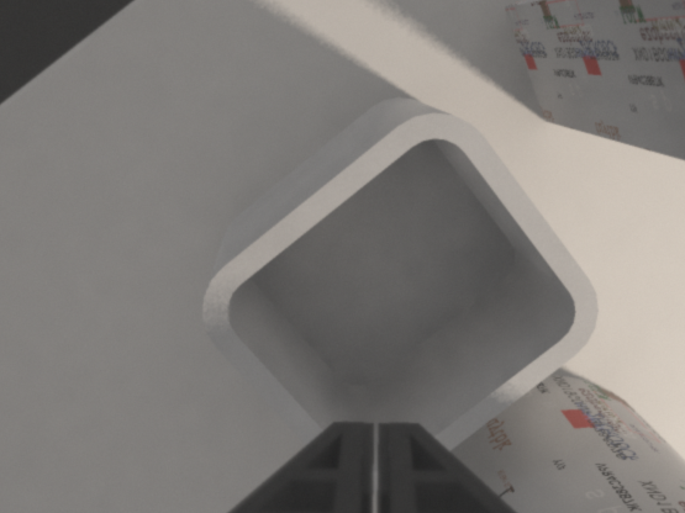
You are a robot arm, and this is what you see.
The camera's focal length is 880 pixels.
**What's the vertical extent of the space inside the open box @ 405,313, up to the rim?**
approx. 72 mm

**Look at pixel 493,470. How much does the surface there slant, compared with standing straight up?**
approx. 0 degrees

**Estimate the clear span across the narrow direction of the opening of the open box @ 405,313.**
approx. 75 mm

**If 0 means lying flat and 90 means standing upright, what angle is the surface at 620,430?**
approx. 90 degrees

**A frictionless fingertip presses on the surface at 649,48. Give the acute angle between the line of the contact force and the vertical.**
approx. 90 degrees

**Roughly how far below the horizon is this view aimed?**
approx. 76 degrees

